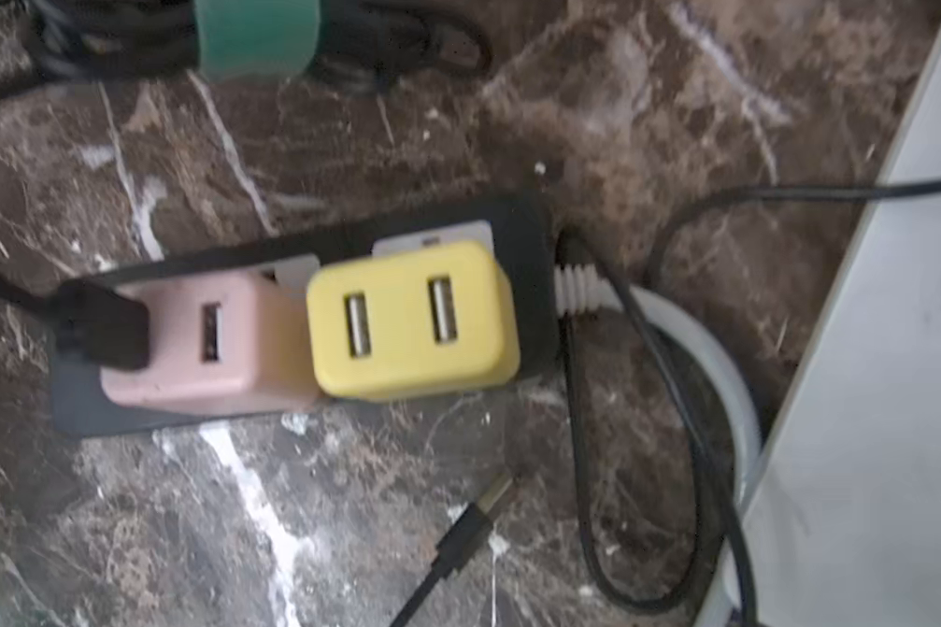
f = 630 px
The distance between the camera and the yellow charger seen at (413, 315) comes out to 126 millimetres.
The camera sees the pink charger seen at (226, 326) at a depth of 134 millimetres.
